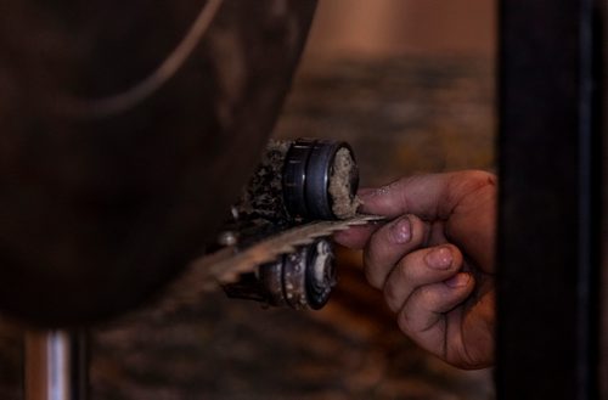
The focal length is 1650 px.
Question: Which is at less depth: the black rubber roller at pixel 314,178 or point 148,249?
Answer: I'd say point 148,249.

Question: Along the viewing direction, how far away is point 245,60?
Answer: 67.2 centimetres from the camera.

Question: Depth-wise, point 41,131 or point 439,208: which comes first?
Answer: Point 41,131, by the look of it.

Question: In the actual world, the black rubber roller at pixel 314,178 is how far from point 148,249?
Answer: I'd say 17.7 centimetres.

Question: Say how far point 439,208 is from point 245,60.
Answer: It's about 28.9 centimetres.

